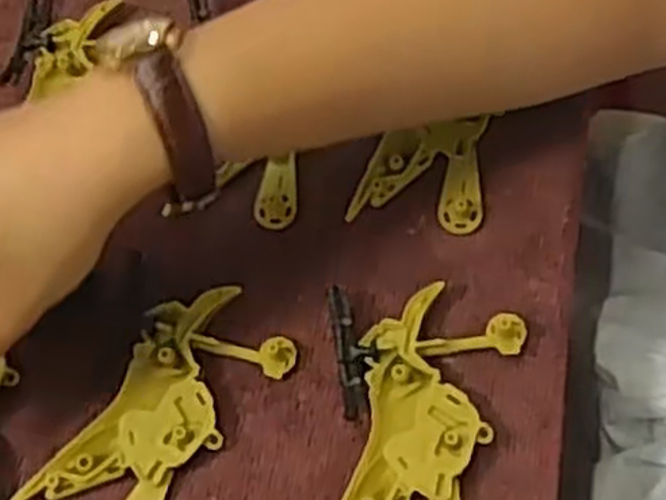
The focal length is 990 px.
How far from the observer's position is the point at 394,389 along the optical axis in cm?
35.2

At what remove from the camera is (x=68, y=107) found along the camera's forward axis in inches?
11.40

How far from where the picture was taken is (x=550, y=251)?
376 millimetres

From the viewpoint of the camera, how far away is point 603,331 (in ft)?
1.424

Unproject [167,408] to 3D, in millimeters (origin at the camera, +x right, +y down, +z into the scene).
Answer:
(-60, 57, 356)

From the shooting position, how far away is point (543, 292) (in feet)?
1.205

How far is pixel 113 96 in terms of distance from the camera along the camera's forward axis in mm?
287

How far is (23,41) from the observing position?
41.3 centimetres

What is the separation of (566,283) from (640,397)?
2.83 inches

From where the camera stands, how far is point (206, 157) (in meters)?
0.299

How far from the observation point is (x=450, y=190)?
14.90 inches

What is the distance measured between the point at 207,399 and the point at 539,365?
0.120m

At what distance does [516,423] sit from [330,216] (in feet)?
0.344

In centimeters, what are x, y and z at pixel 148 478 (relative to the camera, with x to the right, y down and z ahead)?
(-6.5, 8.1, 34.9)

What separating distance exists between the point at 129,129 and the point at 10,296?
61mm

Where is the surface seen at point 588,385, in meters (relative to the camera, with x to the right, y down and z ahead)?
(0.117, 0.062, 0.454)
